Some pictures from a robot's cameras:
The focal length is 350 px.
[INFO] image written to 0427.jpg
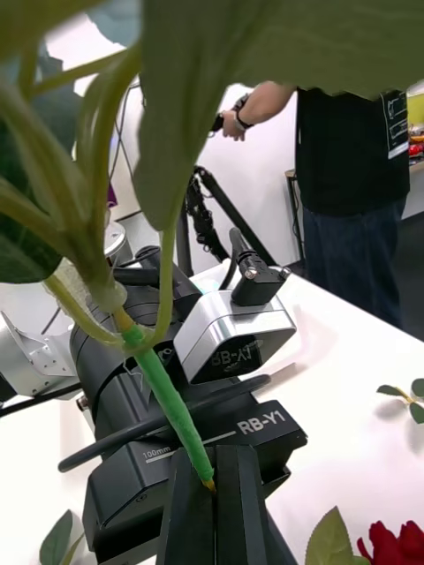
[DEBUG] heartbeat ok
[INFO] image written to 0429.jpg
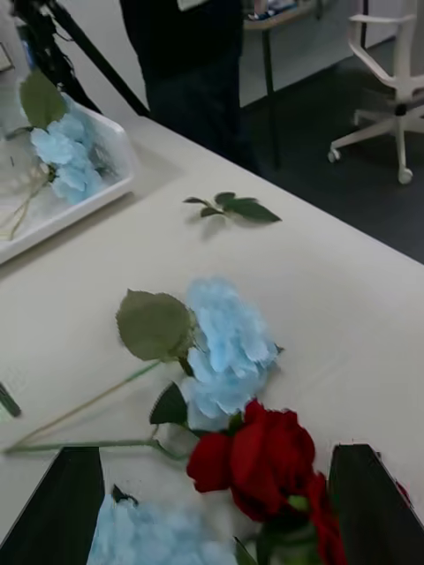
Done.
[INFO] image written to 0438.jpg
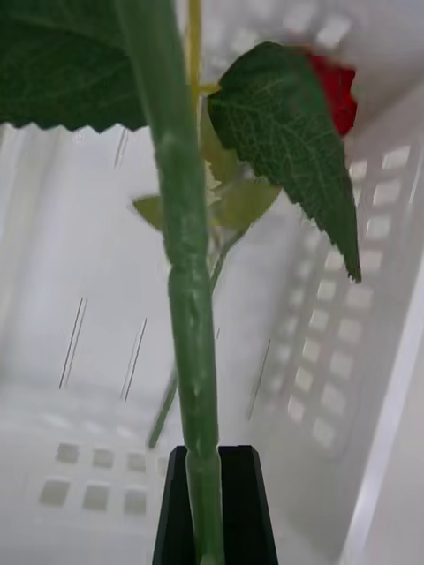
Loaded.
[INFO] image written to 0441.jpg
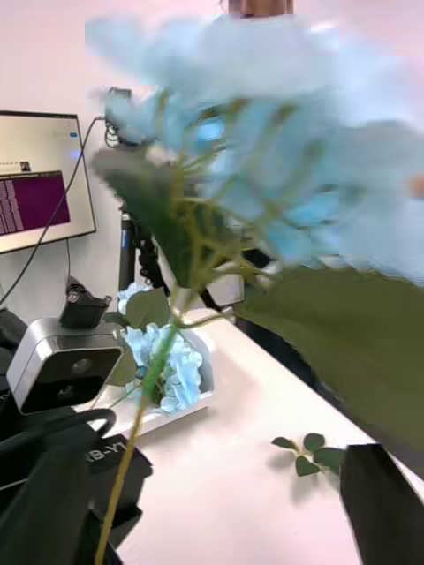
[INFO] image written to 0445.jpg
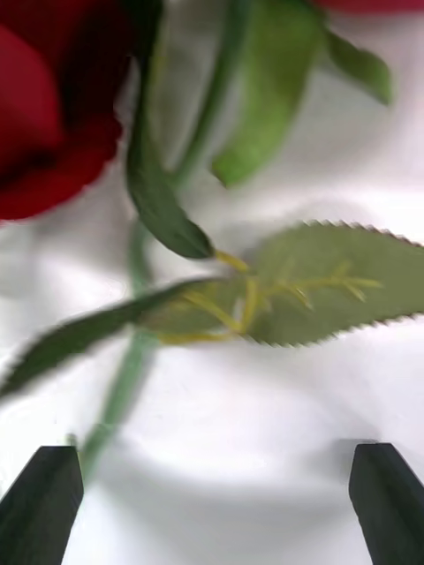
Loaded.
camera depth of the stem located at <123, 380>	0.11 m.
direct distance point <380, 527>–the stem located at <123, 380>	0.08 m.
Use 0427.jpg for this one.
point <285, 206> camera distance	2.36 m.
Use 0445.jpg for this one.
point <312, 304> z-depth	0.09 m.
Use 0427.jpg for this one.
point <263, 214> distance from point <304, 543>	2.13 m.
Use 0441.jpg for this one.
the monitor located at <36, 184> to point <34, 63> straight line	0.56 m.
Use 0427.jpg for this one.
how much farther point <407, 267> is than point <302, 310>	1.42 m.
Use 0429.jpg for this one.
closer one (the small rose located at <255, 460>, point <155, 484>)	The small rose located at <255, 460>.
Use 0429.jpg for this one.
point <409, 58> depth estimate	1.37 m.
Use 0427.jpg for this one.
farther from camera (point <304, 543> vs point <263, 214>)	Point <263, 214>.
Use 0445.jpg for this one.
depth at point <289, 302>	0.09 m.
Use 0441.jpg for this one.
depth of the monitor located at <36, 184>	1.61 m.
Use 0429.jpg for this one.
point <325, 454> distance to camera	0.30 m.
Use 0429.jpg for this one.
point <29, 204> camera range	0.73 m.
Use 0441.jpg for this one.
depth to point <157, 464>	0.52 m.
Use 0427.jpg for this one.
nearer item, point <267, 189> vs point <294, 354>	Point <294, 354>.
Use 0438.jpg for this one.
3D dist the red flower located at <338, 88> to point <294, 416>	0.24 m.
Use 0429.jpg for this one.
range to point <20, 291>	0.55 m.
